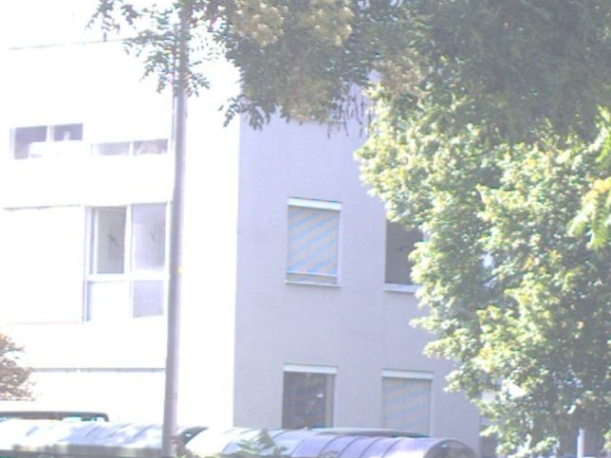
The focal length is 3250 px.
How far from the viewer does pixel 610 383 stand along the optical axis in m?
43.9

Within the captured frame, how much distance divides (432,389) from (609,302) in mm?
18606

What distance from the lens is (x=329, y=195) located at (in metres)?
60.5

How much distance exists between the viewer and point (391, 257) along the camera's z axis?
202 ft

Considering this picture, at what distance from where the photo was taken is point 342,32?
1126 cm

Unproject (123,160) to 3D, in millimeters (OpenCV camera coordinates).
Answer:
(-3443, -1284, 61654)

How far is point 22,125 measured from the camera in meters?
63.4

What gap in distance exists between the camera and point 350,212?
60950 mm

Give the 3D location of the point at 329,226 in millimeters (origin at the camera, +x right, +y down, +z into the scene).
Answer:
(440, -47, 60448)

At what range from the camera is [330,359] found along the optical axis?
6033 centimetres

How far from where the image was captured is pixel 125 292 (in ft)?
201

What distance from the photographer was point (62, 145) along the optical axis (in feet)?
206

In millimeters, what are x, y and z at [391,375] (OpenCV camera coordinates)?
(1620, 2756, 61441)
